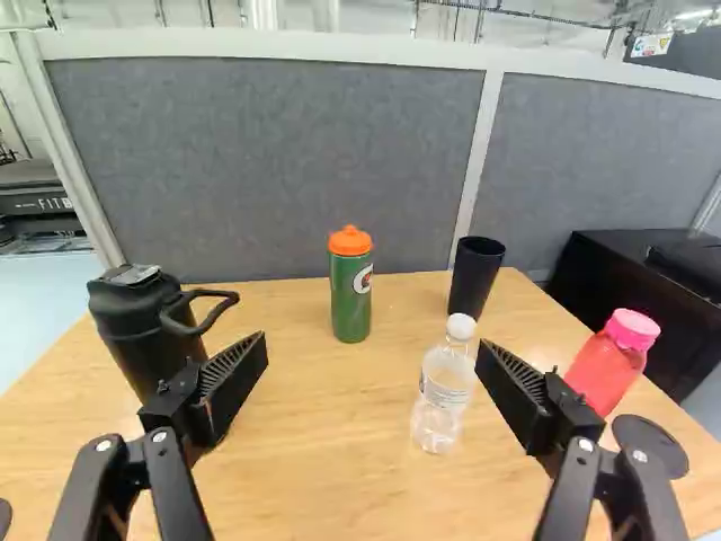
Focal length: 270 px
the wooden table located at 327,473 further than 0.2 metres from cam yes
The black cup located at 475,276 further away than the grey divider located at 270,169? no
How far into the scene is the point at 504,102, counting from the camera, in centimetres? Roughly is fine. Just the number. 60
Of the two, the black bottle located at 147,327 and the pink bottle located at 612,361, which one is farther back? pink bottle
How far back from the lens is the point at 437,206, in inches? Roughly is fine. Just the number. 28
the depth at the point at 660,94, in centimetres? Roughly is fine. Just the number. 64
